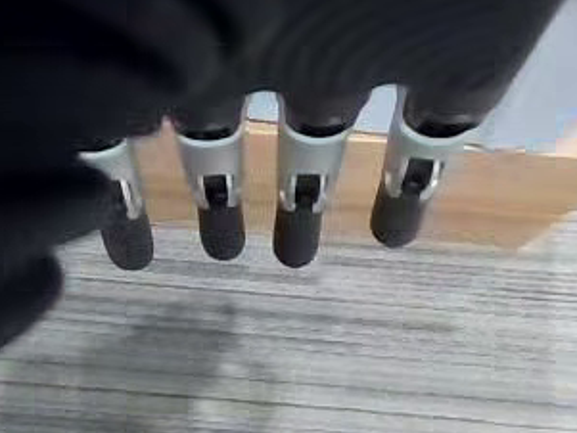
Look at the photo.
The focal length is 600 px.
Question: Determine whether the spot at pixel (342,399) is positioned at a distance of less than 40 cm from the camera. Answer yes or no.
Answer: No

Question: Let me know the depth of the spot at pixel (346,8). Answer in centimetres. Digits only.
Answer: 7.2

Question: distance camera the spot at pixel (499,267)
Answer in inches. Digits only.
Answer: 25.8

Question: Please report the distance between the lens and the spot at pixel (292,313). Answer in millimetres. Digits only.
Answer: 601

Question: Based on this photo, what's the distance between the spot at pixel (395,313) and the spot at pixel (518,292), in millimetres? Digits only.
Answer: 132

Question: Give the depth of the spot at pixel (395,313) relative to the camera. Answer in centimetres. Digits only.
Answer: 62.2

